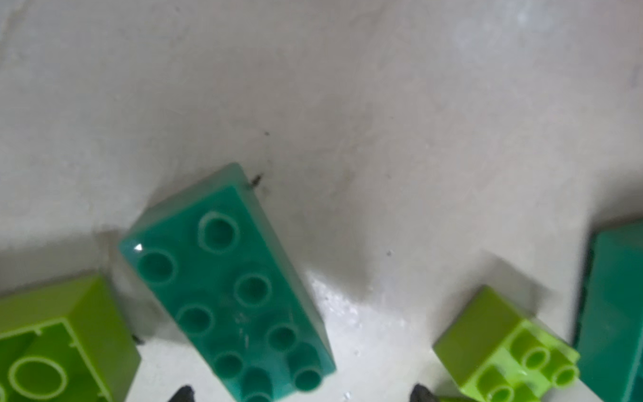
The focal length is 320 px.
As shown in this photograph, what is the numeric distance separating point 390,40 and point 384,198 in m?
0.042

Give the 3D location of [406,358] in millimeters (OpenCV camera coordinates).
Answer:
(33, 58, 125)

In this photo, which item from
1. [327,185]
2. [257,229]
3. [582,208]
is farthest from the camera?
[582,208]

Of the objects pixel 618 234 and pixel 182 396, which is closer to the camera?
pixel 182 396

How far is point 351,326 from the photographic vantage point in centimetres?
11.6

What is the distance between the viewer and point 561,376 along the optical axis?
0.112 metres

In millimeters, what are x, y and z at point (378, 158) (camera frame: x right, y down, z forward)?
(17, -12, 98)

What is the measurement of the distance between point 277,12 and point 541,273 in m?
0.125

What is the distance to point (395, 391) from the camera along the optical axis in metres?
0.130

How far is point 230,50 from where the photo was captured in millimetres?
82

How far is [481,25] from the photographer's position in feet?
0.303

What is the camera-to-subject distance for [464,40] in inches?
3.65

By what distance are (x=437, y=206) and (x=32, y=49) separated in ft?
0.383

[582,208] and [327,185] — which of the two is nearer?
[327,185]

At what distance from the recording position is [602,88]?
0.347ft

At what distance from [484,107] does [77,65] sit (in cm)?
11.1

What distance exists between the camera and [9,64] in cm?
7.3

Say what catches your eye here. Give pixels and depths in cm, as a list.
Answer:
- dark teal lego [228, 287]: 8.0 cm
